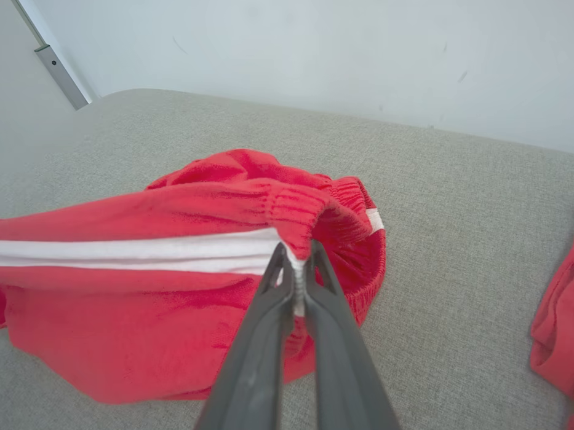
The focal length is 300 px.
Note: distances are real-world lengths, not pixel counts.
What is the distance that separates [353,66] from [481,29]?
183 mm

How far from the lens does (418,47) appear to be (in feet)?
1.347

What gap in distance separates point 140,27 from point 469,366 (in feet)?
2.646

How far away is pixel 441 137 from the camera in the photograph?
317 mm

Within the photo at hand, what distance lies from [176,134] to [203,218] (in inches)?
11.26

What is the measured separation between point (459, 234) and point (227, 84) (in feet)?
1.896

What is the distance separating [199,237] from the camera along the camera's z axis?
0.429 feet

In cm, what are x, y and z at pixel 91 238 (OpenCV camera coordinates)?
(-9.7, 1.1, 15.5)

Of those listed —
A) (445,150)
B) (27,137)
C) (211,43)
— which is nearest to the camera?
(445,150)

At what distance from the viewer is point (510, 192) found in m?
0.237

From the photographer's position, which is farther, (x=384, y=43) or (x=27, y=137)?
(x=27, y=137)

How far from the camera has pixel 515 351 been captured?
0.515 feet

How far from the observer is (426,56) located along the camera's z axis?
0.413 m

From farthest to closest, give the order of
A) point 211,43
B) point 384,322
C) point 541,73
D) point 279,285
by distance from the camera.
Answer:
point 211,43, point 541,73, point 384,322, point 279,285

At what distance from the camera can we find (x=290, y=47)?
51.2 centimetres

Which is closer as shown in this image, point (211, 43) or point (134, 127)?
point (134, 127)

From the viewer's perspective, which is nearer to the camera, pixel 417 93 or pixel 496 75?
pixel 496 75

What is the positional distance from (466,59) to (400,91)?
0.102 meters

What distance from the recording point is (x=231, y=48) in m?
0.573

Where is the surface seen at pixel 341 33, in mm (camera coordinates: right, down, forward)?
(83, -277, 451)

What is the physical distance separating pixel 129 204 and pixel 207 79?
60.8 cm

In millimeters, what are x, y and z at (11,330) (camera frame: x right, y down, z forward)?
(-196, 82, 220)

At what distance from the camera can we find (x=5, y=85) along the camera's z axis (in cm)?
79.1
